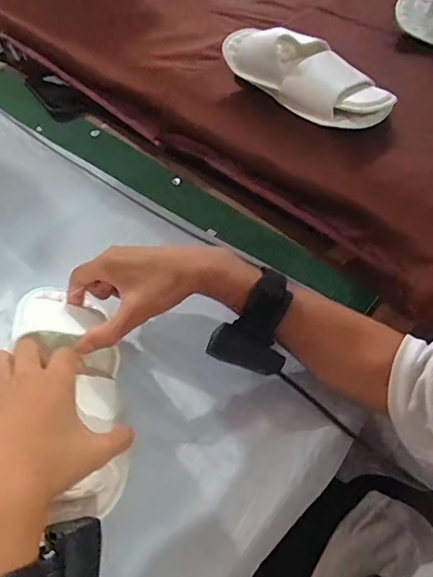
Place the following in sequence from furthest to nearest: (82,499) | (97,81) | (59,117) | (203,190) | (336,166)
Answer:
1. (59,117)
2. (97,81)
3. (203,190)
4. (336,166)
5. (82,499)

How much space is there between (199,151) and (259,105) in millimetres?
100

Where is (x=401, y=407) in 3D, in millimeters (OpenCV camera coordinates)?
(166, 106, 373)

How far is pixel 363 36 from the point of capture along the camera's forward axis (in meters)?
0.655

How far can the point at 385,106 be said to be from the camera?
477 mm

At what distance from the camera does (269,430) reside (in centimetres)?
40.2

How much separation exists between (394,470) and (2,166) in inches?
29.48

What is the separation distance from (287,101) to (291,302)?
28.1 cm

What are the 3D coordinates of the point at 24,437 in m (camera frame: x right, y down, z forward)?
(-0.119, 0.092, 0.258)

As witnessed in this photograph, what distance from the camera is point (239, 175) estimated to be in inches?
21.02

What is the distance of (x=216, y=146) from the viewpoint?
22.06 inches

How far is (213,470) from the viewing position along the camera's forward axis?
1.234 ft

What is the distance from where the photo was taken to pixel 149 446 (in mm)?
367

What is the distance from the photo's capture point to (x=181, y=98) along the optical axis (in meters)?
0.616

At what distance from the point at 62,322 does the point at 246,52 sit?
0.396 metres

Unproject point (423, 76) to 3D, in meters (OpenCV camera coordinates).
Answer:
(0.309, -0.315, 0.621)

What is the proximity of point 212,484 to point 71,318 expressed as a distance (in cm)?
20.1

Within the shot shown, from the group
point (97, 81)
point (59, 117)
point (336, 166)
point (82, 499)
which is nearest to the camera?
point (82, 499)

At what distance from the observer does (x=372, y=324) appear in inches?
14.98

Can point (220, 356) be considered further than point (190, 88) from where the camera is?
No

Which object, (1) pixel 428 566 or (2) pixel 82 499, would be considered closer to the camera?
(2) pixel 82 499

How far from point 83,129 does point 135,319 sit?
47.1cm
